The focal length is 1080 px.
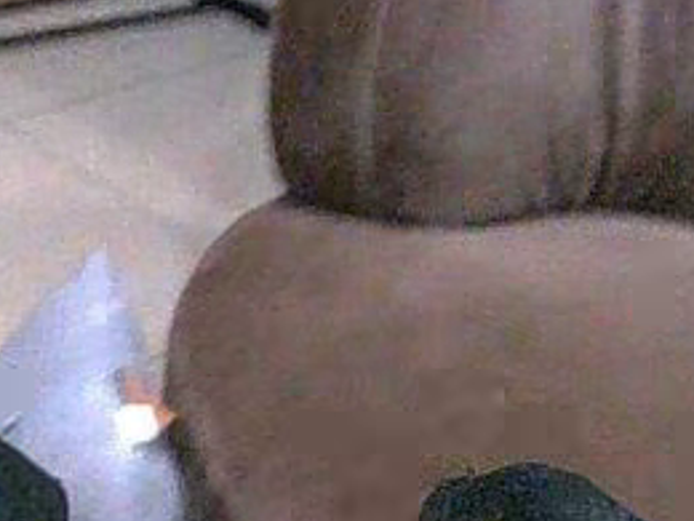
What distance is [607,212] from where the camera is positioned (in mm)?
809

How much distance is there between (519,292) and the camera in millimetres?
657

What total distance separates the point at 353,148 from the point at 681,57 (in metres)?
0.229

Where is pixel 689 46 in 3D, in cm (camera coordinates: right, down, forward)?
(21.5, -13.3, 77.0)

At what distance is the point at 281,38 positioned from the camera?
2.285ft

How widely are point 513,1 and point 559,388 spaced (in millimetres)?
256

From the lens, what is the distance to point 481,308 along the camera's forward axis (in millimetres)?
628

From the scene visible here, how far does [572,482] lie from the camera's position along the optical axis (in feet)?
0.299

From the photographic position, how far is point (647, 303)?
0.673 metres

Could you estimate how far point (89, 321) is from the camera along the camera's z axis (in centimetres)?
63.4

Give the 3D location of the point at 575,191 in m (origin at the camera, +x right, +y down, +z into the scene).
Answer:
(0.152, -0.044, 0.794)

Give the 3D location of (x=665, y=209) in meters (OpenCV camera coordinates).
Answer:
(0.218, -0.032, 0.818)

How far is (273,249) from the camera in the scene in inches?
27.22

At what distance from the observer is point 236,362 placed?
1.947 feet

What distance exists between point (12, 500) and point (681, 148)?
76.2cm
